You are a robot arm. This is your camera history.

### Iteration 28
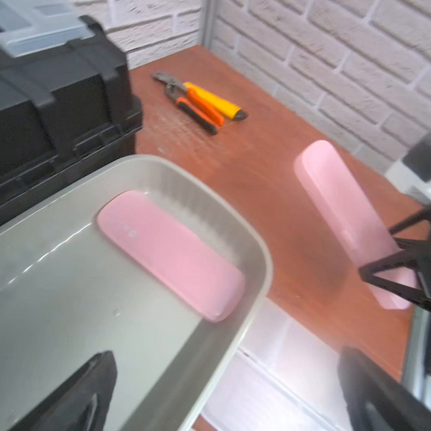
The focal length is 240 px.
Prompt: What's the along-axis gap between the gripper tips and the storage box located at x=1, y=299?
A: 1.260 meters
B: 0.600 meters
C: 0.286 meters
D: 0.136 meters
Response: D


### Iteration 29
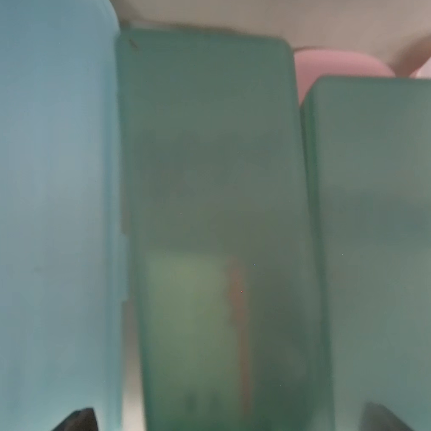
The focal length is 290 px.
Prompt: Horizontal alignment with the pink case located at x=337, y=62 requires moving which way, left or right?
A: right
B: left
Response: A

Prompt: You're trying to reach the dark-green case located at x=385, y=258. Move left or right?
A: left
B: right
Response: B

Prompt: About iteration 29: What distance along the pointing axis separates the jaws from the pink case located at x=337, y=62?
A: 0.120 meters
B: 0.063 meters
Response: A

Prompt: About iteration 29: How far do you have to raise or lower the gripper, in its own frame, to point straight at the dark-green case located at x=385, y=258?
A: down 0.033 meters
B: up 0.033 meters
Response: B

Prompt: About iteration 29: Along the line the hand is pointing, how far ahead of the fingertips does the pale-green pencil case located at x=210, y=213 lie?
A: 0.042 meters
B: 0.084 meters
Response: A

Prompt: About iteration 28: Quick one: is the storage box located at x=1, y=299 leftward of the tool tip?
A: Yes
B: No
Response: A

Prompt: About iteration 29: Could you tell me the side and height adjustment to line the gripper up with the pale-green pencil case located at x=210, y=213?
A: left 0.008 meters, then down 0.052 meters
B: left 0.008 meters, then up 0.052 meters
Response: B

